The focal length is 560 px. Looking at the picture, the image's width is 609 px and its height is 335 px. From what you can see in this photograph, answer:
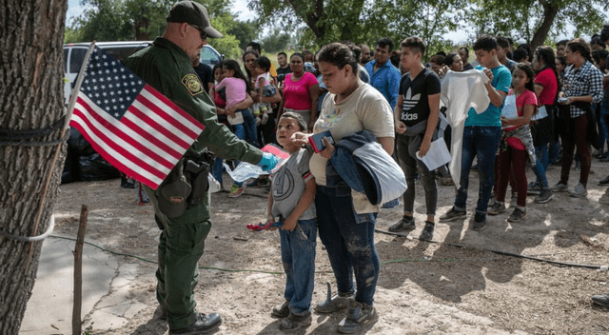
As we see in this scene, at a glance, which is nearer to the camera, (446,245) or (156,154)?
(156,154)

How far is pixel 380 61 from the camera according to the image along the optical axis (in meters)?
6.90

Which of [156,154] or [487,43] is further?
[487,43]

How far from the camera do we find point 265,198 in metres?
7.32

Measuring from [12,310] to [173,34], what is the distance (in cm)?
178

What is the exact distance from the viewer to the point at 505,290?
14.6 feet

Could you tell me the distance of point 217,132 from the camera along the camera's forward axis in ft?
11.1

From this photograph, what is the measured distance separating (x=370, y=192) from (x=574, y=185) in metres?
5.57

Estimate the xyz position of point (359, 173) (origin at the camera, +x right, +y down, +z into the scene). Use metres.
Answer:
(0.32, 0.04, 3.31)

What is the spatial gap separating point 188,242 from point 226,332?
2.26ft

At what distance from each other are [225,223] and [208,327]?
8.49ft

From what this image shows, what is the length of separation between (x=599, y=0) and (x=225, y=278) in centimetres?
1489

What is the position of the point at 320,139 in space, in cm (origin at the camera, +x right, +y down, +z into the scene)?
(9, -17, 336)

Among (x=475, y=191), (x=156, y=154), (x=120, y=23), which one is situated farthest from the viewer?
(x=120, y=23)

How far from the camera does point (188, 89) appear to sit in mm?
3295

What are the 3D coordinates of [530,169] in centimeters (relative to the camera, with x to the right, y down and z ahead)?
(348, 4, 870)

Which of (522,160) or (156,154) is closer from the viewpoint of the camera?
(156,154)

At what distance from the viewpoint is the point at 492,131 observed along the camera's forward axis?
224 inches

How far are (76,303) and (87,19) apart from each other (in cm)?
2831

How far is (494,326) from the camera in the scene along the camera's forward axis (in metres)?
3.77

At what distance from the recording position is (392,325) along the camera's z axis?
3773 millimetres

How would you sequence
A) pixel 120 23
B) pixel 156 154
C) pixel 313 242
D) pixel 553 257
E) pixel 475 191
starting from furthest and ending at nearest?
pixel 120 23
pixel 475 191
pixel 553 257
pixel 313 242
pixel 156 154

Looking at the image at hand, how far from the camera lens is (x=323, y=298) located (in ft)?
14.0
